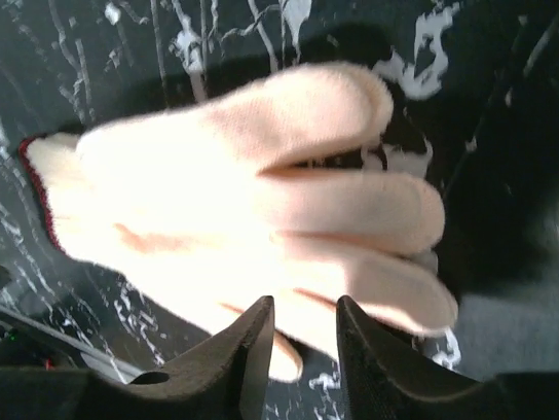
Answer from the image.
<question>State the distance between the gripper fingertips and the glove at (x=191, y=201).
a: 2.4 inches
b: 20.2 inches
c: 4.9 inches
d: 9.9 inches</question>
<answer>a: 2.4 inches</answer>
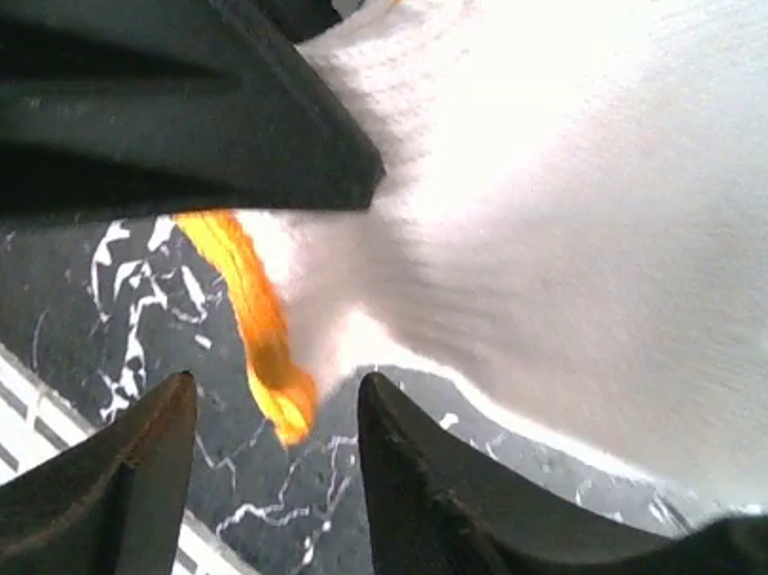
<question>State the distance between the gripper fingertips and the glove at (x=615, y=59).
a: 3.5 inches
b: 5.2 inches</question>
<answer>a: 3.5 inches</answer>
